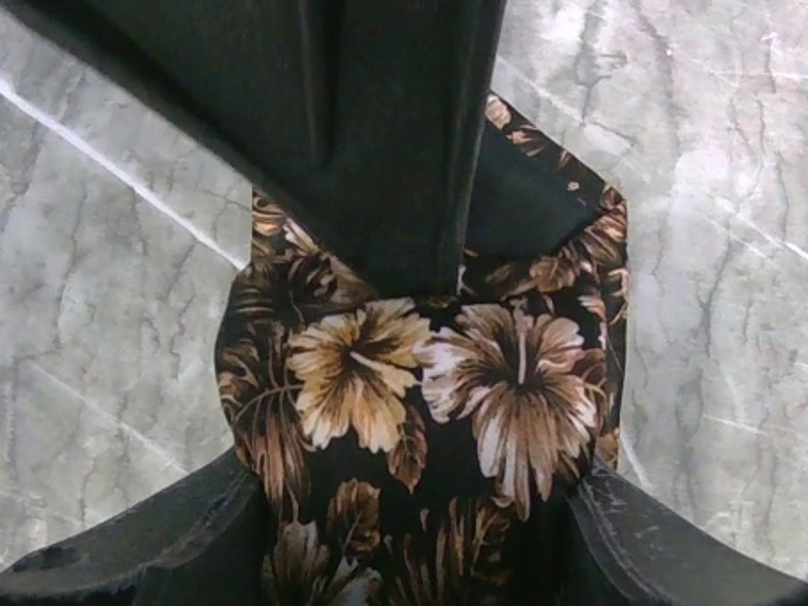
measured fingertip distance to the fabric at pixel <423, 409>: 3.9 centimetres
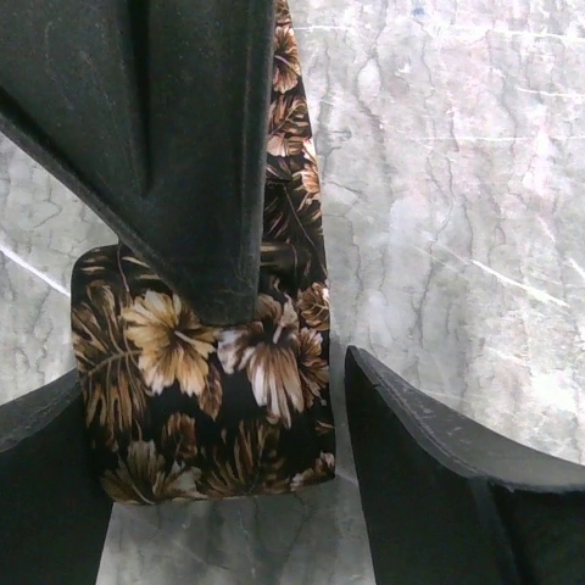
measured fingertip distance to the fabric at pixel <211, 423>: 4.0 centimetres
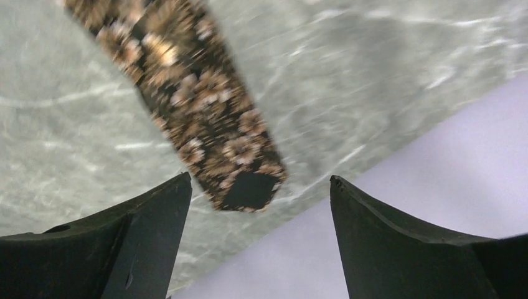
measured fingertip distance to the fabric at pixel <158, 37>: 10.8 centimetres
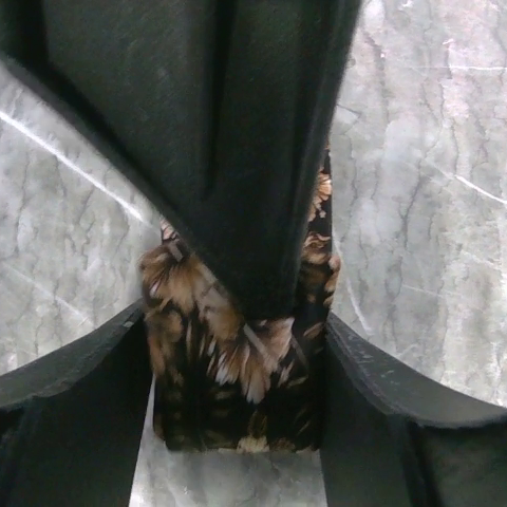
measured fingertip distance to the fabric at pixel <238, 367>: 3.9 centimetres
